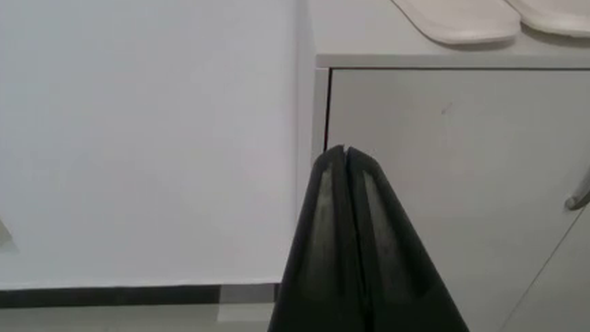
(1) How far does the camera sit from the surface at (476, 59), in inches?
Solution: about 9.8 in
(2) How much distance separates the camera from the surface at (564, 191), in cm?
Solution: about 32.9 cm
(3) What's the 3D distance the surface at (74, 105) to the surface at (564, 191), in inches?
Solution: about 20.8 in
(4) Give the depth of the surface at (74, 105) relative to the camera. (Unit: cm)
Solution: about 54.8 cm
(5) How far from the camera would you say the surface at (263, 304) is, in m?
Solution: about 0.832 m
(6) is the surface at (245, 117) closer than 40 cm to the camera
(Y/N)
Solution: N
